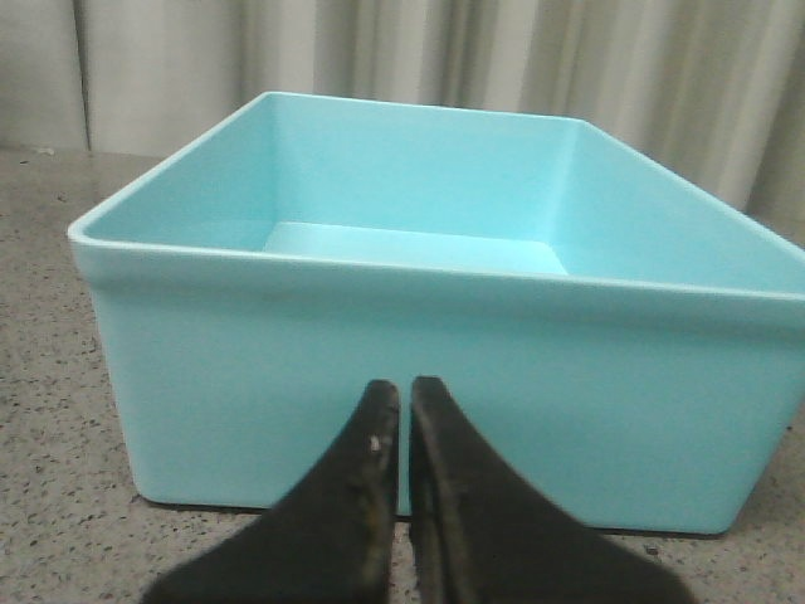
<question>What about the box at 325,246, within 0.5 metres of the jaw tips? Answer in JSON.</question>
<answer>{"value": true}</answer>
